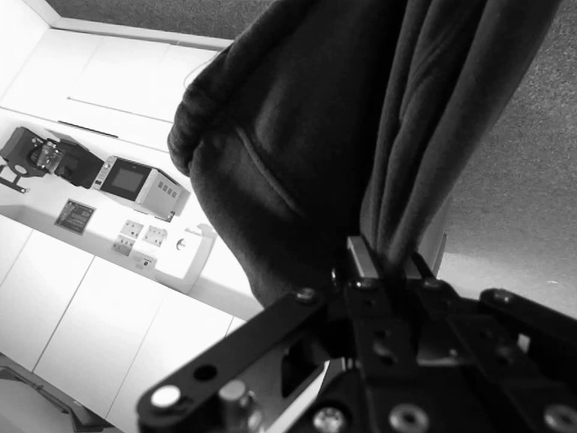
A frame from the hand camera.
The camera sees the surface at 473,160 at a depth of 9.1 ft.
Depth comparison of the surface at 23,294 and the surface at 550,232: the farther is the surface at 550,232.
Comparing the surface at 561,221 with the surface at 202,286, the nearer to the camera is the surface at 202,286.
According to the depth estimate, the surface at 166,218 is 9.1 ft from the camera.
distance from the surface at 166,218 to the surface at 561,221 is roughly 9.5 ft
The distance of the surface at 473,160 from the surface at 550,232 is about 3.7 ft.
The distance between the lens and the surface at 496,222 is 11.5 ft.
